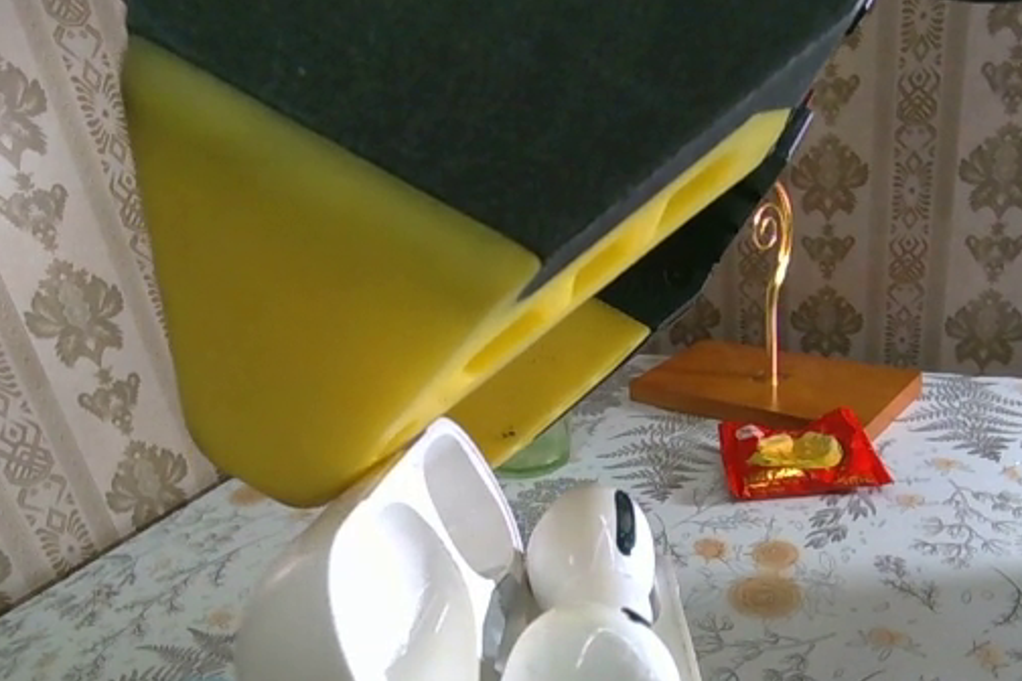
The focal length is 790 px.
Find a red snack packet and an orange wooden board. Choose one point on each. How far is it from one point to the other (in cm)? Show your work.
Red snack packet: pixel (769, 465), depth ≈ 53.5 cm
Orange wooden board: pixel (714, 380), depth ≈ 67.6 cm
Difference across the image ≈ 7.2 cm
Depth difference = 67.6 − 53.5 = 14.1 cm
Straight-line distance = √(difference across the image² + depth difference²) = √(7.2² + 14.1²) = 15.8 cm
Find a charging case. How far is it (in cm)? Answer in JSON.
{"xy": [359, 641], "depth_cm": 5.5}
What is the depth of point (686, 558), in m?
0.475
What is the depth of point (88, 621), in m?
0.486
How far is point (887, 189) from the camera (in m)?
0.682
